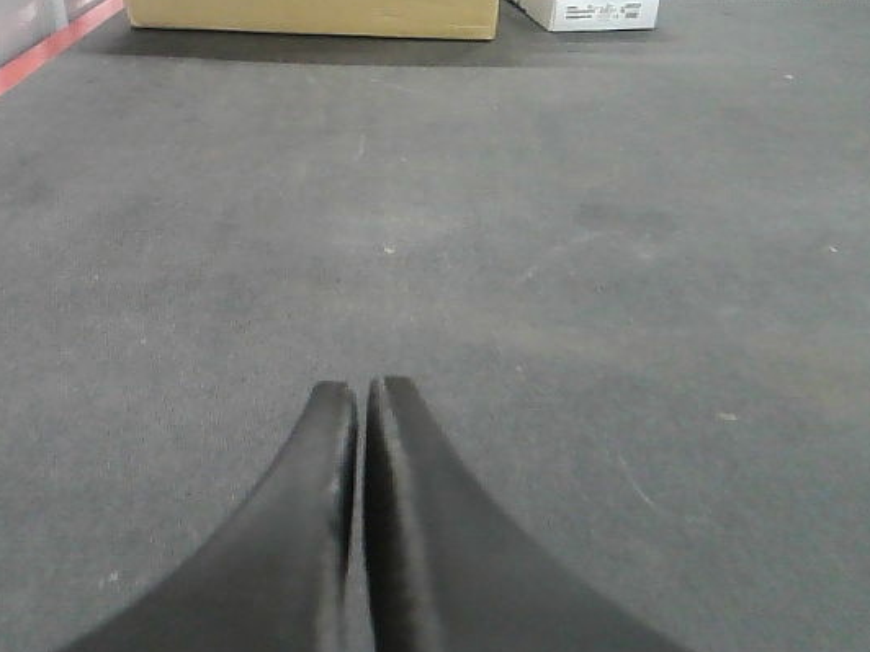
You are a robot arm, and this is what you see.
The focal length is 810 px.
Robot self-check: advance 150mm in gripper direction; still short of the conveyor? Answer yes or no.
yes
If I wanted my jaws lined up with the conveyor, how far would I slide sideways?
right by 141mm
